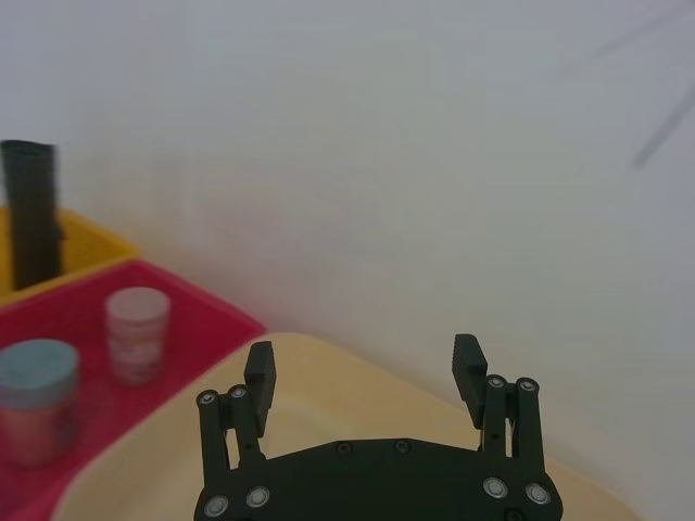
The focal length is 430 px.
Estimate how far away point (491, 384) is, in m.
0.150
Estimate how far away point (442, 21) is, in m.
0.286
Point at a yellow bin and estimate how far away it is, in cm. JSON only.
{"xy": [92, 249], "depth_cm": 49.3}
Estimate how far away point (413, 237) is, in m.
0.363
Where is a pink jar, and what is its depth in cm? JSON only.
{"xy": [37, 368], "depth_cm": 28.3}
